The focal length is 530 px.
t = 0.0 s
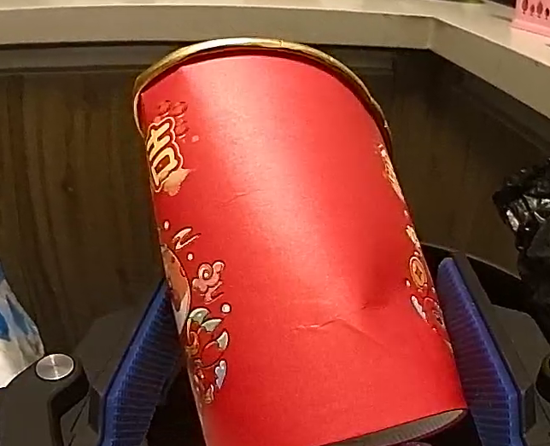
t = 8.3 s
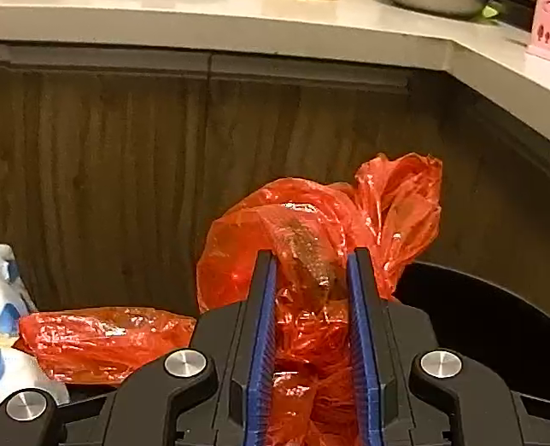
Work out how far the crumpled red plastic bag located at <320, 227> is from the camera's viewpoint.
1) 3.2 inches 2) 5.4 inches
2)
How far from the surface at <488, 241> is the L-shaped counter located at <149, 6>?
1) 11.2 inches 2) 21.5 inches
2)
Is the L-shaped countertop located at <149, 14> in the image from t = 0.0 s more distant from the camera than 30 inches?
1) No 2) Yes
1)
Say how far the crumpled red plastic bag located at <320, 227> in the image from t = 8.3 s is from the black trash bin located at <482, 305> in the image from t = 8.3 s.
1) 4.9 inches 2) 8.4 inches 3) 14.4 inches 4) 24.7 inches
2)
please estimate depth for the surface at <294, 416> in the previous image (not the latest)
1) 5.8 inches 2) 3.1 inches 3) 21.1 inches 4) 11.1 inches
2)
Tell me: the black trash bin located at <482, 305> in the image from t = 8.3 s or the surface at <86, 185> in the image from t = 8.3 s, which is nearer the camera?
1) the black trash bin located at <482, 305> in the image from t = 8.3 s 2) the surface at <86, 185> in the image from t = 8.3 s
1)
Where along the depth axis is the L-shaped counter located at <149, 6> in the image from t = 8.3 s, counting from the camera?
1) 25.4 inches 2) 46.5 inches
1)
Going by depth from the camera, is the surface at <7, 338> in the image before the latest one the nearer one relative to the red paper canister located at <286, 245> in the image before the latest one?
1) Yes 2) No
2)
